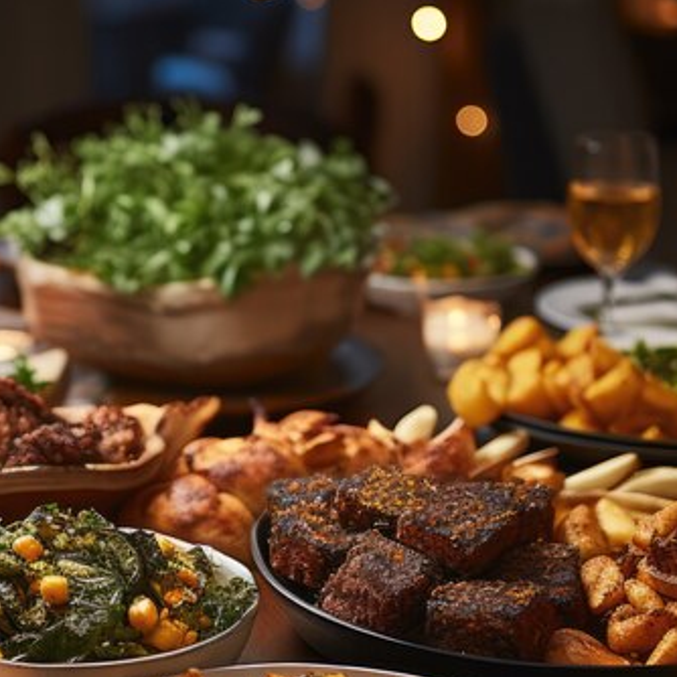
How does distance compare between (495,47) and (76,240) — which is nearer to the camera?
(76,240)

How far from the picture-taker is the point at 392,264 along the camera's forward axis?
291 centimetres

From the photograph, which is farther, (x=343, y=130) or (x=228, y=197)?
(x=343, y=130)

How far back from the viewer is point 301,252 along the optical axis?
89.3 inches

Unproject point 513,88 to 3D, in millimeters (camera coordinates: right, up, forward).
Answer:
(485, 694, 5088)

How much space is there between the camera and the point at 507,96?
5.08 meters

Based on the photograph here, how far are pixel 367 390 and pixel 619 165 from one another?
48 cm

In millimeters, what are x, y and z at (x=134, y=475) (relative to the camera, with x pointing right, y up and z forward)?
(-201, -135, 1791)

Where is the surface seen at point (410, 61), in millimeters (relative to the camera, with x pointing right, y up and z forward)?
(293, 1132, 7488)

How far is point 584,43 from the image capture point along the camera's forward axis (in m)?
5.76

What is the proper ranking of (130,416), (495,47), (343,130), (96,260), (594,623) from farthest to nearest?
(495,47)
(343,130)
(96,260)
(130,416)
(594,623)

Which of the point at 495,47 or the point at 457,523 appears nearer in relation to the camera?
the point at 457,523

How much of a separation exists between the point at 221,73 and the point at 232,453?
5.97 m

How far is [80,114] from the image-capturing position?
12.8 ft

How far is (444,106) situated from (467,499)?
5954 millimetres

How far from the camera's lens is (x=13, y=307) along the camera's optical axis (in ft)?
9.24

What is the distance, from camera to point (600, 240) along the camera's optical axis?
8.34 ft

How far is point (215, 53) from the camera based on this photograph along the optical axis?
768 cm

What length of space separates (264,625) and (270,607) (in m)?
0.05

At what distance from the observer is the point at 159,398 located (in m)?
2.31

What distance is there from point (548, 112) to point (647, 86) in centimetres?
104

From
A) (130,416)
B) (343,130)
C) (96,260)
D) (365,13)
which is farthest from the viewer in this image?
(365,13)

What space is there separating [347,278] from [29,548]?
918mm
